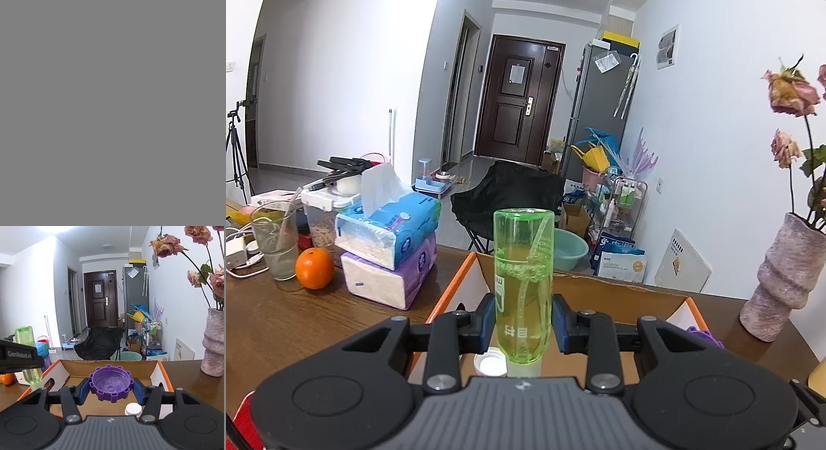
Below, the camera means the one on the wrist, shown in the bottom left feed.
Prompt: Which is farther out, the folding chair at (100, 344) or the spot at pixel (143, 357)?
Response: The spot at pixel (143, 357).

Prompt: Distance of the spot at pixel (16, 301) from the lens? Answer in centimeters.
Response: About 245.3 cm.

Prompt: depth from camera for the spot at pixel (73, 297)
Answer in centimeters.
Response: About 375.8 cm.

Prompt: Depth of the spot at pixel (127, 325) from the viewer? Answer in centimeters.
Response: About 300.2 cm.

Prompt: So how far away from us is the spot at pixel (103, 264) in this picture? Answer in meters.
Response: About 4.073 m.

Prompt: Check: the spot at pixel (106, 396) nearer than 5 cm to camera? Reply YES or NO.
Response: NO.

